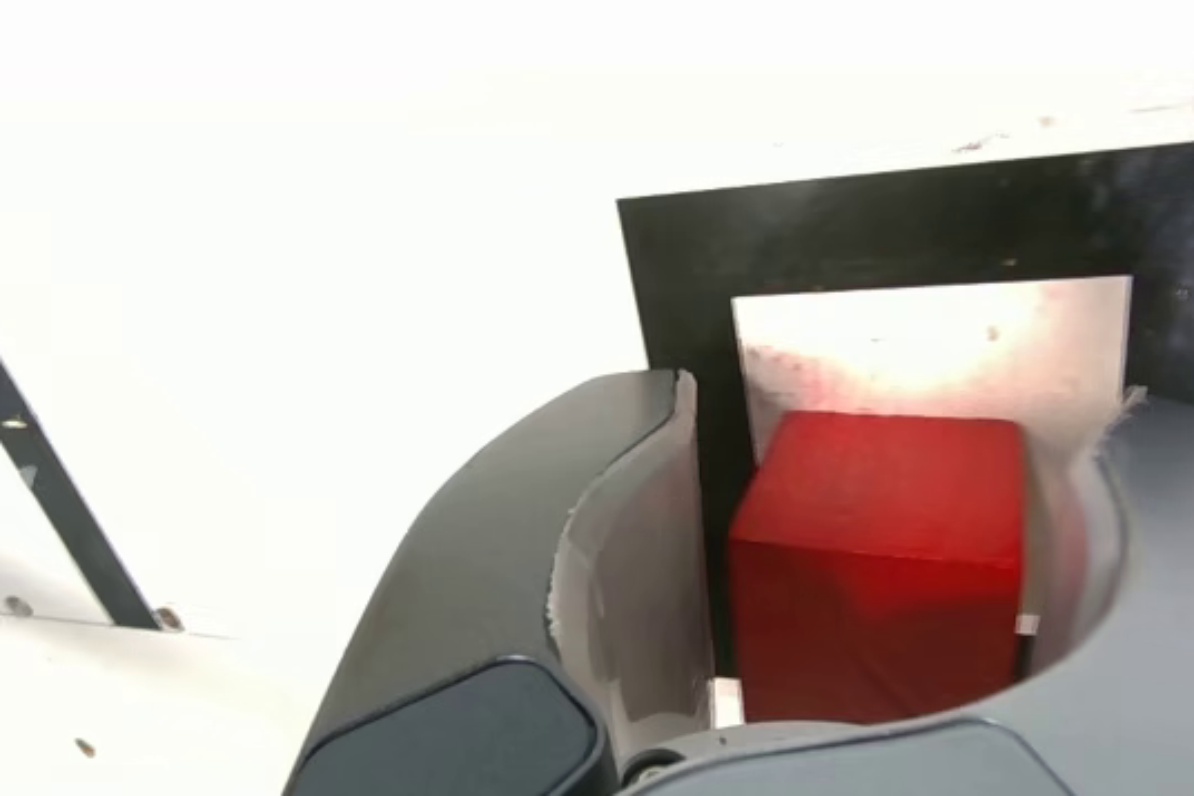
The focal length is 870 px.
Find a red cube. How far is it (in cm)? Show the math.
Position in the image: (885, 565)
Opposite edges: (731, 563), (1020, 573)
Span in pixels = √((1020 - 731)² + (573 - 563)²) = 289 px
Real span ≈ 3.9 cm
Depth = focal length · real span / span in pixels = 870 · 3.9 / 289 = 11.7 cm
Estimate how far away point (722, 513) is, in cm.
17.1
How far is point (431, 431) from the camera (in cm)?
18.3
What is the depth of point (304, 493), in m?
0.20
